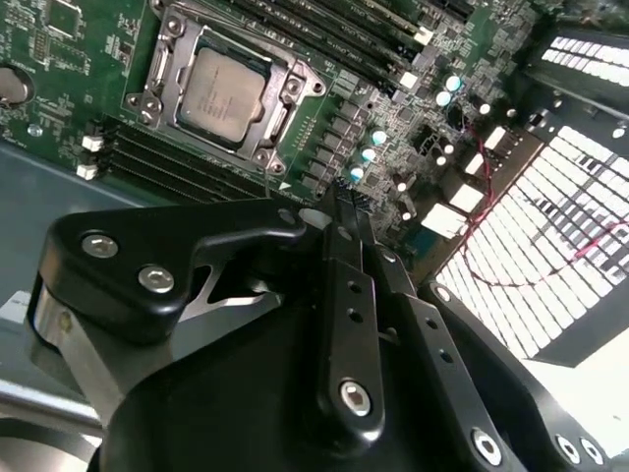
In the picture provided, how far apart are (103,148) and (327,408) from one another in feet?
0.76

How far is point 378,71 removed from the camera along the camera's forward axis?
8.45 inches

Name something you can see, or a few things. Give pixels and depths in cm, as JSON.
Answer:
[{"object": "metal-framed socket", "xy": [157, 74], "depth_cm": 21.6}, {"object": "green motherboard", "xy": [69, 49], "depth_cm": 21.6}, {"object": "square silver-grey cpu", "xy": [222, 94], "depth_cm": 22.0}]

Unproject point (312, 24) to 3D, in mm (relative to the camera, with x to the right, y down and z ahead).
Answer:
(0, -111, 204)

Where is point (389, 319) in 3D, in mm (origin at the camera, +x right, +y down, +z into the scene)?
(20, 22, 99)

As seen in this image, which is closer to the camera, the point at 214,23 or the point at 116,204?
the point at 214,23

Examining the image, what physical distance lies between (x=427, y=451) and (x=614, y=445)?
1.768ft

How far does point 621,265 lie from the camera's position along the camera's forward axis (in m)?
0.13

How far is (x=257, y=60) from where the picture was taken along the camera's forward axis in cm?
21.3

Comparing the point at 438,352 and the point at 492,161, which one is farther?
the point at 492,161

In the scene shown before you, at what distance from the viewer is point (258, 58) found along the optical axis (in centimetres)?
21.3

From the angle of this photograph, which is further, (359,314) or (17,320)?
(17,320)

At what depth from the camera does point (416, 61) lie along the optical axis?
0.20m

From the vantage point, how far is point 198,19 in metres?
0.20

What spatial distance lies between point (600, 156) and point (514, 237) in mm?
50

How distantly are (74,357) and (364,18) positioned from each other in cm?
20.0

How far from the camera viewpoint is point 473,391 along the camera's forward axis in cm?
7.5

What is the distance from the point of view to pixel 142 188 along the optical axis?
0.26m
